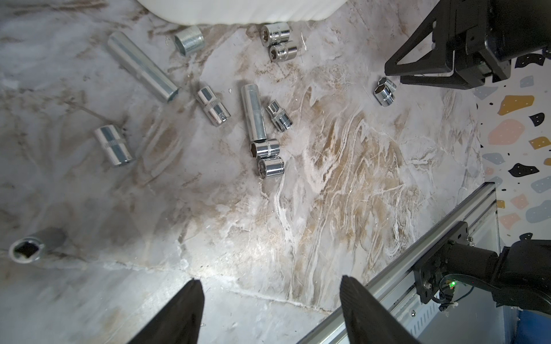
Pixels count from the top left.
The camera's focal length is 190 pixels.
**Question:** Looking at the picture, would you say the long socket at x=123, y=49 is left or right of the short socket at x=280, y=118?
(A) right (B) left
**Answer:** (B)

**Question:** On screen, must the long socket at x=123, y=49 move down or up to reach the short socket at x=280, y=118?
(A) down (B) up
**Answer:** (A)

